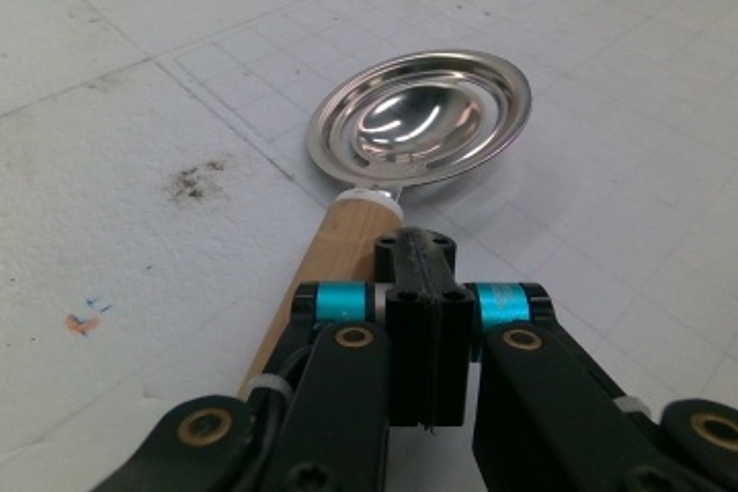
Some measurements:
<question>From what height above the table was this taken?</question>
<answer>roughly 4.1 inches</answer>
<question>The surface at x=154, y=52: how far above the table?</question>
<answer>roughly 0.0 inches</answer>
